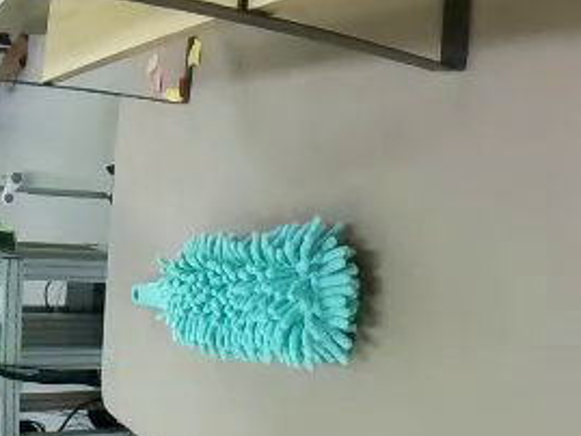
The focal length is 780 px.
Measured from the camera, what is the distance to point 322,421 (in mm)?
600

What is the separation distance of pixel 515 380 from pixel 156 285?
1.434ft

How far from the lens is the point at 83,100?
12.889ft

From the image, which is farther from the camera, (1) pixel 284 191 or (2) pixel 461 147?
(1) pixel 284 191

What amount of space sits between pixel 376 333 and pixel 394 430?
0.071 meters

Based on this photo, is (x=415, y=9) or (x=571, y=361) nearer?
(x=571, y=361)

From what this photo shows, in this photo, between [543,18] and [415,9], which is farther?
[415,9]

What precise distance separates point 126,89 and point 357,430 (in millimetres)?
606

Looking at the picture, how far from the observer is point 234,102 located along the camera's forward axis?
0.751 meters

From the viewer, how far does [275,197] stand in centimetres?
67.8

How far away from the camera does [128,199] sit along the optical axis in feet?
3.164

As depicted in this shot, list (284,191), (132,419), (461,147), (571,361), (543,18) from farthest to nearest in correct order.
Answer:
(132,419)
(284,191)
(461,147)
(543,18)
(571,361)

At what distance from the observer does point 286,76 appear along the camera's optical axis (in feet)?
2.221

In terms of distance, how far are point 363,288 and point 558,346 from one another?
0.179m

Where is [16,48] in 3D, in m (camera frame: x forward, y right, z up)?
(4.938, -1.815, 1.173)

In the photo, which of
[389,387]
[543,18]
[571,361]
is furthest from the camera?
[389,387]

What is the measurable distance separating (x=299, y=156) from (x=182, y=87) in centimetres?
24.7

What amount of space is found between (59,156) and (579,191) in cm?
402.3

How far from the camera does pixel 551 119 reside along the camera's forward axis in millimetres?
435

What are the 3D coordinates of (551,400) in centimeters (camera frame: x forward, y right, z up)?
(41.9, 15.0, -10.1)

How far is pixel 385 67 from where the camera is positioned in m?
0.566

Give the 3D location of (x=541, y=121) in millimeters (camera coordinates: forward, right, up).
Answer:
(442, 147, 59)

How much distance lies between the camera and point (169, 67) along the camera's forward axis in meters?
0.887
